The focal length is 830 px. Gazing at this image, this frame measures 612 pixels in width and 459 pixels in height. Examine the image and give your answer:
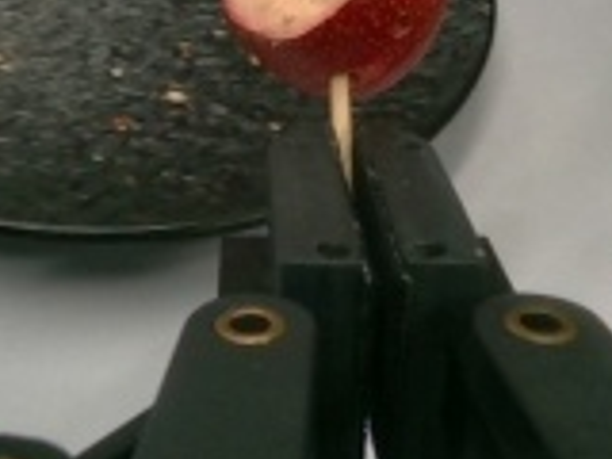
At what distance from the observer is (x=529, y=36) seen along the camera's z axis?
25.6 centimetres

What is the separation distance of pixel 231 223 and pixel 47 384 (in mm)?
48

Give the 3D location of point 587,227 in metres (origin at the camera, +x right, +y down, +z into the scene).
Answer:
(0.069, -0.001, 0.211)

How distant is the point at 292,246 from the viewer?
3.22 inches

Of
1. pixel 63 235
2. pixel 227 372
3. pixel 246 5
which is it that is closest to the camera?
pixel 227 372

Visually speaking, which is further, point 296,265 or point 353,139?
point 353,139

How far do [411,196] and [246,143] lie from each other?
107mm

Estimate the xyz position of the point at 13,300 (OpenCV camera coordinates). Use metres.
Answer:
(-0.063, 0.015, 0.176)

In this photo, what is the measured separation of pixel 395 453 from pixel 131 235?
0.307ft

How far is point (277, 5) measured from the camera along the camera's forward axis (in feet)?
0.329

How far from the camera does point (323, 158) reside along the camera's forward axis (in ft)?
0.328

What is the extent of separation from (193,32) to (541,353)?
0.172 meters

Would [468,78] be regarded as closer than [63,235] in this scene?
No

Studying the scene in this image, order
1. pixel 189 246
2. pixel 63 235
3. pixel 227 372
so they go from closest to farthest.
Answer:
pixel 227 372, pixel 63 235, pixel 189 246

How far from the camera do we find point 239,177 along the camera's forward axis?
182 millimetres

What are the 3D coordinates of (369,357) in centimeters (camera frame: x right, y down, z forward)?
(0.6, 1.3, 8.5)

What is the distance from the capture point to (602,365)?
0.068m

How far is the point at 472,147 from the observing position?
0.224 metres

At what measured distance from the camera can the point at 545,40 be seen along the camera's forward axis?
0.257 metres

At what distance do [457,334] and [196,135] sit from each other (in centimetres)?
12.7

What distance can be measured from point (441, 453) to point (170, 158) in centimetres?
11.9

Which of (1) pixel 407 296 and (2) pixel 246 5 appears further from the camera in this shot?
(2) pixel 246 5

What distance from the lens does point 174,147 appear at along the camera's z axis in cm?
19.0
